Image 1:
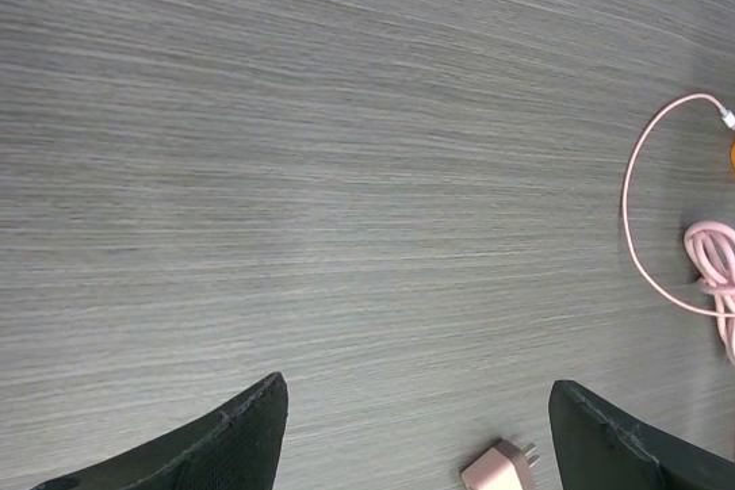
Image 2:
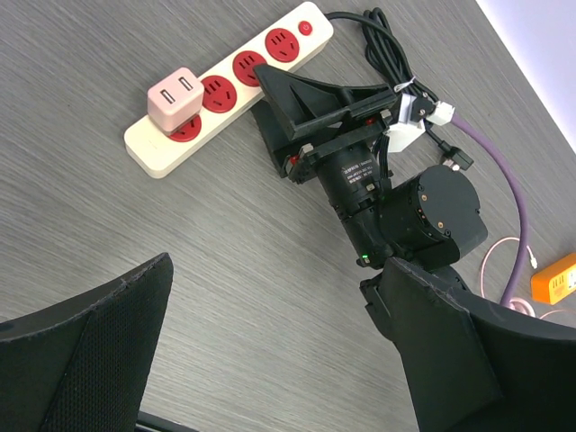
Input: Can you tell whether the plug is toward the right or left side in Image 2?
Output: left
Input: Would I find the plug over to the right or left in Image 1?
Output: right
